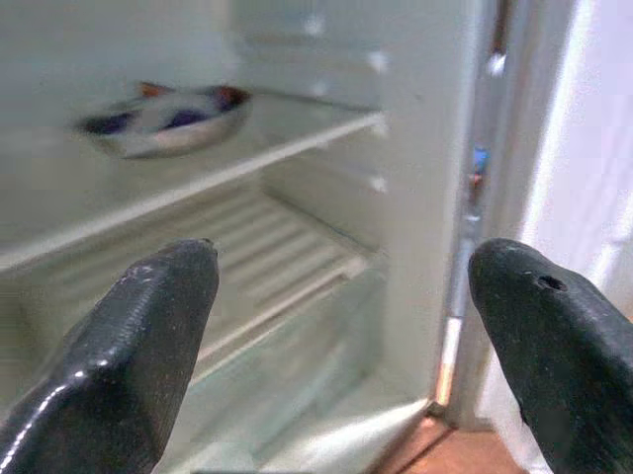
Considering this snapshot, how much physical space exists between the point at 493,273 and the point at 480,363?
1.494 ft

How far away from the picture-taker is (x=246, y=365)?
0.417m

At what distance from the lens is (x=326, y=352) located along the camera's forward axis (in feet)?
1.724

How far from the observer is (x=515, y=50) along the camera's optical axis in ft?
1.006

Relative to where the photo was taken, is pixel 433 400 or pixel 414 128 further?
pixel 433 400

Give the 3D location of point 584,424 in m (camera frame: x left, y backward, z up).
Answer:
(-0.041, -0.062, -0.029)

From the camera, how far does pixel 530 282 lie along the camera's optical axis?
0.076 meters

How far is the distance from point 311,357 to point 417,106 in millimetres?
321

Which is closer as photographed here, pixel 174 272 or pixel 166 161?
pixel 174 272

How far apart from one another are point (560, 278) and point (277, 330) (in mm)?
375

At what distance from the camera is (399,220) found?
465 millimetres

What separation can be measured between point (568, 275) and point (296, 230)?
0.462 metres

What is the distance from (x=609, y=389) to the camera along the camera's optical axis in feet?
0.188

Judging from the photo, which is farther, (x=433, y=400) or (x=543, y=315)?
(x=433, y=400)

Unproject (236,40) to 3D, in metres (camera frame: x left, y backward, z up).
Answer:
(0.112, -0.520, 0.255)

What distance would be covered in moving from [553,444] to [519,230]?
341 mm

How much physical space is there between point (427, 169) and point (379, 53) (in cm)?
12.1

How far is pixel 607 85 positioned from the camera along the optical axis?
0.271 m

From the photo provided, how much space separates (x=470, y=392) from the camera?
20.75 inches

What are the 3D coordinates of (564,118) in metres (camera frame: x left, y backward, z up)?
(-0.184, -0.306, 0.091)

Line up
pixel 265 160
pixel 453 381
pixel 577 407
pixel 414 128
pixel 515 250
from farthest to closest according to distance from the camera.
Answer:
pixel 453 381 > pixel 414 128 > pixel 265 160 > pixel 515 250 > pixel 577 407

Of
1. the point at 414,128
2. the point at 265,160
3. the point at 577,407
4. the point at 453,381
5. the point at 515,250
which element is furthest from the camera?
the point at 453,381

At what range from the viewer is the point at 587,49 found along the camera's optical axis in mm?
276
